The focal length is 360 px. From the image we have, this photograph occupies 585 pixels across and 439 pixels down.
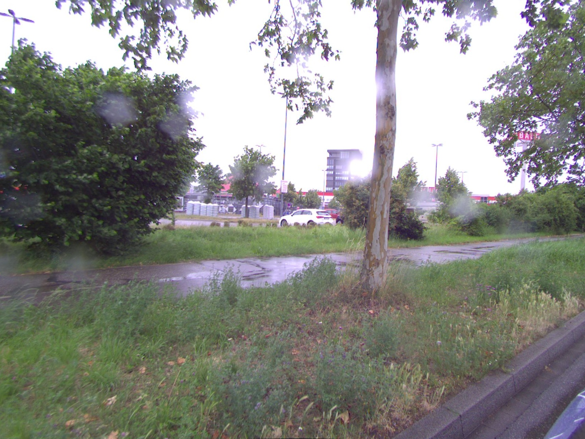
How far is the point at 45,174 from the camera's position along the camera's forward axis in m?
7.89

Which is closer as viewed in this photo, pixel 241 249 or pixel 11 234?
pixel 11 234

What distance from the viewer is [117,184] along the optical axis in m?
8.20

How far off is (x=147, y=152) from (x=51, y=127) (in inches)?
105

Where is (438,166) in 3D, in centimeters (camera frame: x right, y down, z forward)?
(2322, -812, 5735)

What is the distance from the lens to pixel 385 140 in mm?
4934

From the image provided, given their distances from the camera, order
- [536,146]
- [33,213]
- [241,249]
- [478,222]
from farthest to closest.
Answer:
[478,222] → [536,146] → [241,249] → [33,213]

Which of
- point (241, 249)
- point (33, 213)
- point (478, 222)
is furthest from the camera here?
point (478, 222)

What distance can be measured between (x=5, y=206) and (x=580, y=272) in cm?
1387

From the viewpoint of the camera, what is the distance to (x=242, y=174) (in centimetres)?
3639

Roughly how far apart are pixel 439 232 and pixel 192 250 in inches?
594

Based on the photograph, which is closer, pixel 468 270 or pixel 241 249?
pixel 468 270

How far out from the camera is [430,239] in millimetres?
18902

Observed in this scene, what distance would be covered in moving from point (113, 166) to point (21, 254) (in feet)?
8.67

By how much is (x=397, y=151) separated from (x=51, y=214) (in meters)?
8.78

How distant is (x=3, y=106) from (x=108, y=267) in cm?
373

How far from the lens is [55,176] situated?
792 centimetres

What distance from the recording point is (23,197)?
8.40 m

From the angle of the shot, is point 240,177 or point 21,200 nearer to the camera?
point 21,200

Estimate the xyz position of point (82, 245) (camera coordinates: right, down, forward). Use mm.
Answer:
(-5131, 604, 8968)

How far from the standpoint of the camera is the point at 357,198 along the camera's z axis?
61.1 ft

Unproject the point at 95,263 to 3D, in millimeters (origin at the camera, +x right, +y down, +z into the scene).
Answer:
(-4478, 961, 8324)

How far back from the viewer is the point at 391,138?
494cm
